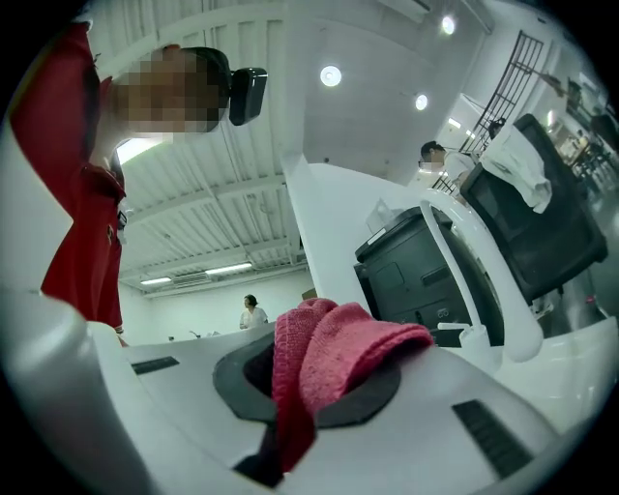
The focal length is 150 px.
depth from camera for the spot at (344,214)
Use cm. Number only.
226.0

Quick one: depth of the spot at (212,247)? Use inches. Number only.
124.9

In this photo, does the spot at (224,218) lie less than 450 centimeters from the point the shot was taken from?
Yes.

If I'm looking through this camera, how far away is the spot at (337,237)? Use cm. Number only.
101.2

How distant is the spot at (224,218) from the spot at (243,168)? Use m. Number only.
1.146

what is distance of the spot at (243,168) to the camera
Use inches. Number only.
70.6

